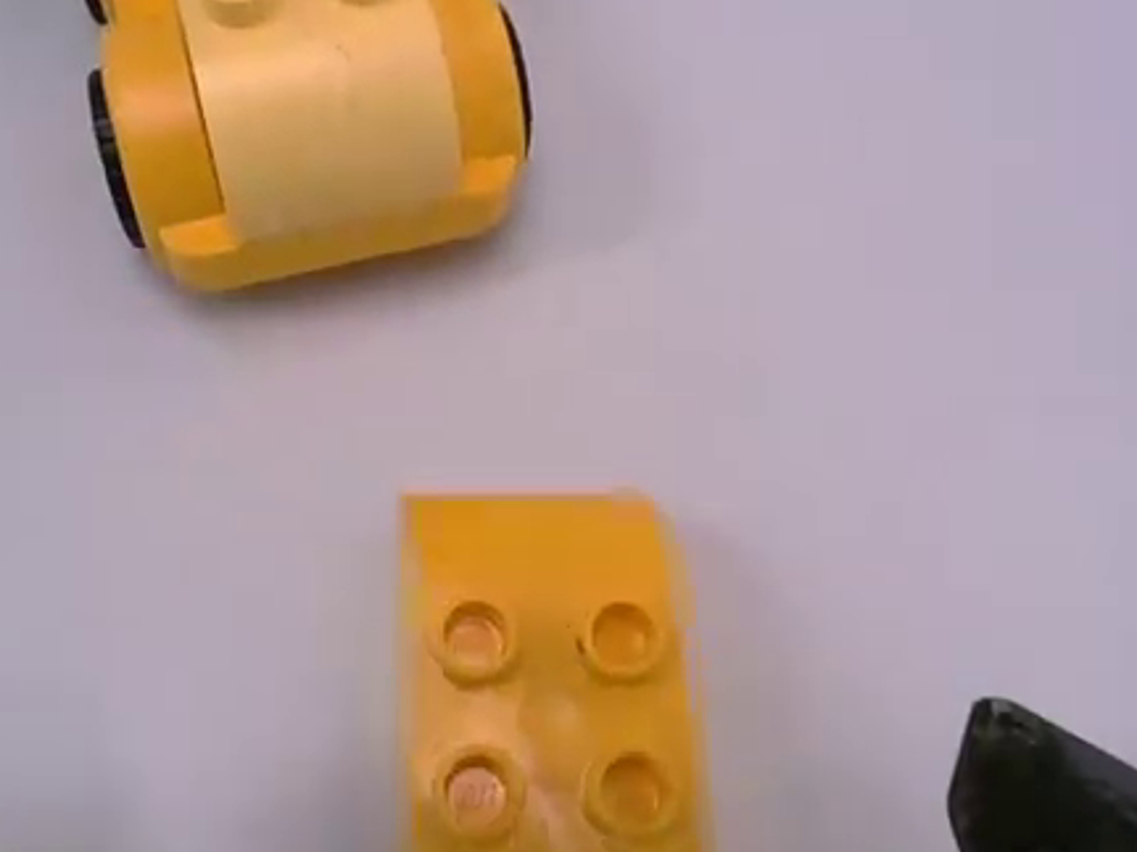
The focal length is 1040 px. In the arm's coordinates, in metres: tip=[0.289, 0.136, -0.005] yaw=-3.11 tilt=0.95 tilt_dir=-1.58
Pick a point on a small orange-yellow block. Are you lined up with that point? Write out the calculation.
Small orange-yellow block: at (550, 800)
Going straight down, the gripper lands at: (450, 778)
Offset right in the picture ≈ 0.010 m
Offset up in the picture ≈ -0.002 m
Picture right, in the arm's axes = (cos(yaw), sin(yaw)) = (cos(-3.11), sin(-3.11)) = (-1.000, -0.032)
Picture up, in the arm's axes = (-sin(yaw), cos(yaw)) = (0.032, -1.000)
Move = offset right · picture right + offset up · picture up = 0.010 · (-1.000, -0.032) + (-0.002) · (0.032, -1.000) = (-0.010, 0.002) m
Goal = tip + move = (0.289, 0.136) + (-0.010, 0.002) = (0.279, 0.138) m
Length of the move = √((-0.010)² + 0.002²) = 0.010 m
Lined up (within 0.02 m)? 0.010 < 0.02, so yes
